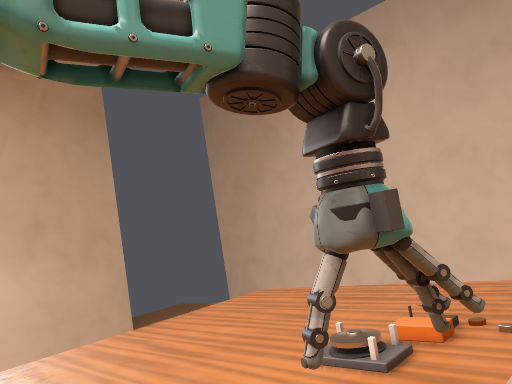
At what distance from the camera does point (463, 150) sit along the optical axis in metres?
4.12

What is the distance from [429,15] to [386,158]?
1.50 m

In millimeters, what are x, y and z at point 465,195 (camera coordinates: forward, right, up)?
(4121, 2044, -34)

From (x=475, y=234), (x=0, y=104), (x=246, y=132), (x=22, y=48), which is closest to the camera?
(x=22, y=48)

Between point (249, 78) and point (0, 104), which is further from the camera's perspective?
point (0, 104)

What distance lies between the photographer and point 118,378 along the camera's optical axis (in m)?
0.86

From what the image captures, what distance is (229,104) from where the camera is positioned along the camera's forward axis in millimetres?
337

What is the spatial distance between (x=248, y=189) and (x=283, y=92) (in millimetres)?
5793

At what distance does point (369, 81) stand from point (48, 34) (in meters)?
0.23

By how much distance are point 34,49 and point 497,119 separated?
4393mm

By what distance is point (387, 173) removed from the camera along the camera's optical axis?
4.66 metres

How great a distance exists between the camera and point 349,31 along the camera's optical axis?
345mm

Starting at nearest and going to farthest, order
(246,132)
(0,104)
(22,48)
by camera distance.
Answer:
(22,48)
(0,104)
(246,132)

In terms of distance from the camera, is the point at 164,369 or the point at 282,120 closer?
the point at 164,369

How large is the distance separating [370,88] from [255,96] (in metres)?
0.10

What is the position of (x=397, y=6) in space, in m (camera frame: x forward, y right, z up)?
(4.500, 1.508, 1.977)

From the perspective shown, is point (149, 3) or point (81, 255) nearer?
point (149, 3)

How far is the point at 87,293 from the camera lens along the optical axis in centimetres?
477.1

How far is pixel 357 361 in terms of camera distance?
0.69 meters

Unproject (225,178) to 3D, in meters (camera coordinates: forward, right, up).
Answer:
(6.429, -0.464, 0.206)

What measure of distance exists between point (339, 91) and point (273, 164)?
544.3 cm

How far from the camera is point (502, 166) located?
3894 mm

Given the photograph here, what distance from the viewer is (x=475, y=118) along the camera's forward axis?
4031 mm
